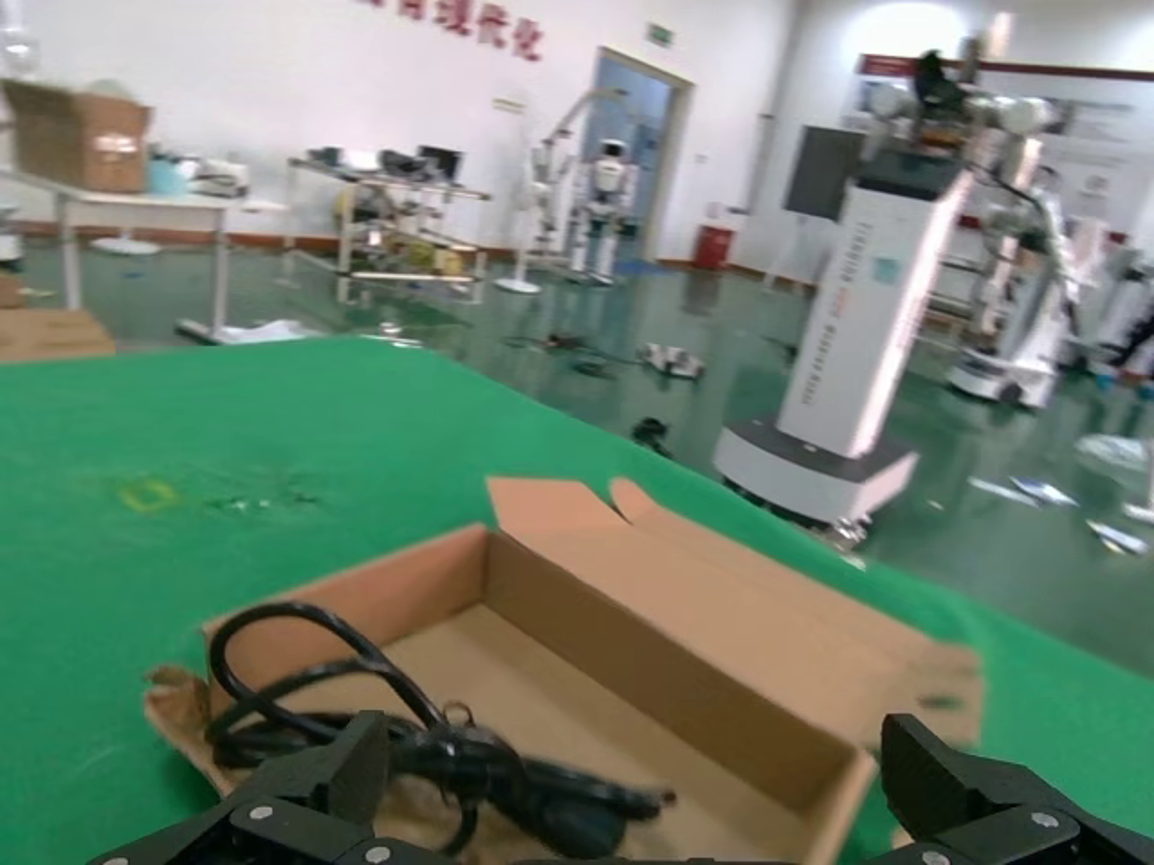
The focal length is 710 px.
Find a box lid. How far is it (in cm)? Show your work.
Pixel: (842, 665)
Endpoints: (491, 488), (978, 730)
Apparent span = √((978 − 491)² + (730 − 488)²) = 544 px
Actual span ≈ 30.8 cm
Distance from the camera = focal length × actual span / apparent span = 710 × 30.8 / 544 = 40.2 cm
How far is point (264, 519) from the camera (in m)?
0.492
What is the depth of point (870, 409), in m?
2.339
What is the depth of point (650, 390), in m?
3.626
